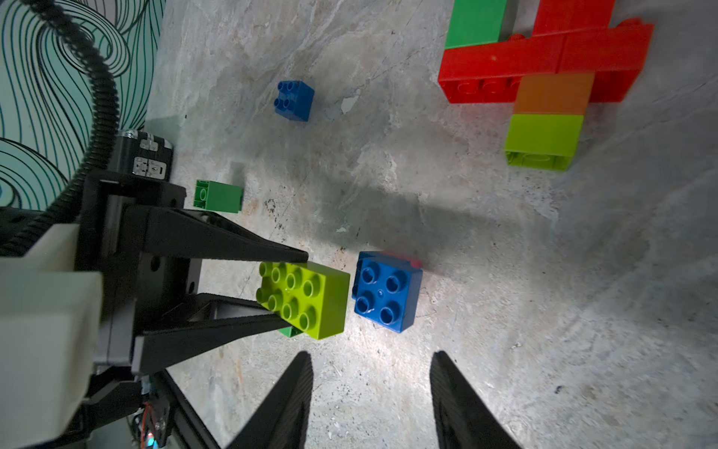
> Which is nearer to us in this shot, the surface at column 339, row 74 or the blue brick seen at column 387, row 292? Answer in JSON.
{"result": "blue brick seen at column 387, row 292"}
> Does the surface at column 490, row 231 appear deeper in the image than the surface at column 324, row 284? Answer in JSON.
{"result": true}
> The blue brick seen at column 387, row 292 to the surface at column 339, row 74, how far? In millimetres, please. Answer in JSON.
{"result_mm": 210}
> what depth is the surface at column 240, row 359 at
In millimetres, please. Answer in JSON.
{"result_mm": 294}
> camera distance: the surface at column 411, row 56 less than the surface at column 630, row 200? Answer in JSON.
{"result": false}
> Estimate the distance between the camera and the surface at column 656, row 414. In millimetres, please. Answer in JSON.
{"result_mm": 125}
